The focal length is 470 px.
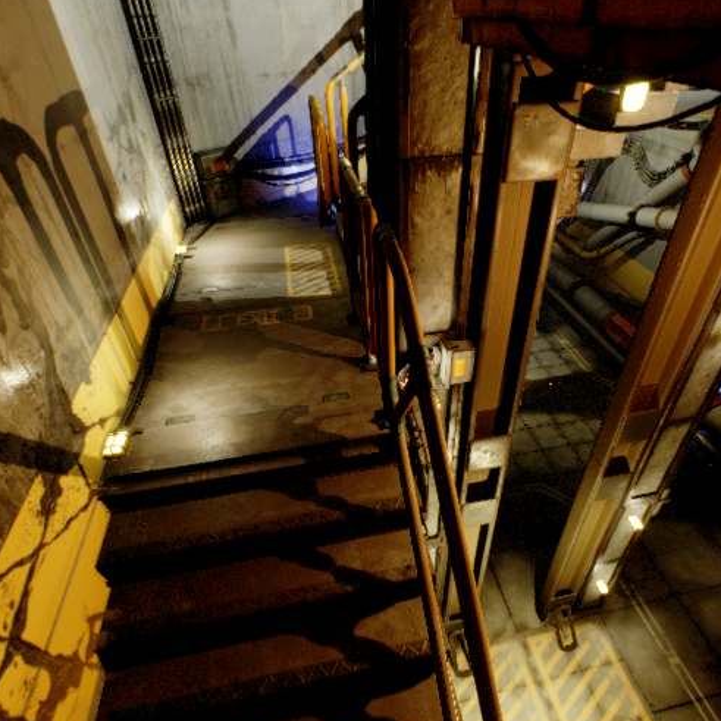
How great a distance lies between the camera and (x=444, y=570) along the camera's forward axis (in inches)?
246

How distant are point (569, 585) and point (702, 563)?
313cm

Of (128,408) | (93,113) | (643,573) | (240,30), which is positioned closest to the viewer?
(128,408)

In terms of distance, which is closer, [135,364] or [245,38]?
[135,364]

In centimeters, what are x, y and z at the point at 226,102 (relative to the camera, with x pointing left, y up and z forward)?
(167, 327, 628)

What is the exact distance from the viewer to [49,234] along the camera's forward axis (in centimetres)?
296

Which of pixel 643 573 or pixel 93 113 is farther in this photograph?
pixel 643 573

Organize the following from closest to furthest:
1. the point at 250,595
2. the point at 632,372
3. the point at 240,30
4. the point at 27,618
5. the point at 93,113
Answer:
the point at 27,618 → the point at 250,595 → the point at 93,113 → the point at 632,372 → the point at 240,30

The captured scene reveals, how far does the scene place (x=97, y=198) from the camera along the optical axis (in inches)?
148

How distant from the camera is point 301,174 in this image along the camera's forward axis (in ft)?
24.1

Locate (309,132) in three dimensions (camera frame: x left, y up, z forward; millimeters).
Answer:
(733, 3380, 7265)

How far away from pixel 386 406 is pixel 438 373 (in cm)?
117

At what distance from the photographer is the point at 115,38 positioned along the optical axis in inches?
189

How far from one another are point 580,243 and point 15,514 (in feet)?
56.2

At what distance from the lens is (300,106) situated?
700 cm

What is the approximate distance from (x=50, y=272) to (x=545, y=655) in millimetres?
8350

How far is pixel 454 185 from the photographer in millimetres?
3244

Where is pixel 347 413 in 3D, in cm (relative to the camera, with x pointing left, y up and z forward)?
(8, -38, 335)

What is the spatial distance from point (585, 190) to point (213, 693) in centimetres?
1802

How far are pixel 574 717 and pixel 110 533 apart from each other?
7.25 meters

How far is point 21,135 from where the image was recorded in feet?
9.31

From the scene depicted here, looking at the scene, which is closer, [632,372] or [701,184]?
[701,184]

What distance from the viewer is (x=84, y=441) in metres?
2.95
